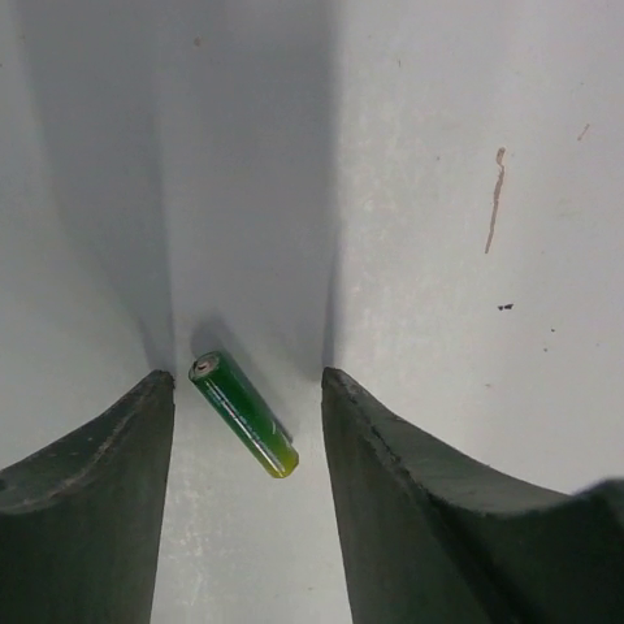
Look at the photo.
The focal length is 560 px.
Distance from the claw tips to the dark greenish battery at pixel (x=215, y=376) is estimated at 1.1 cm.
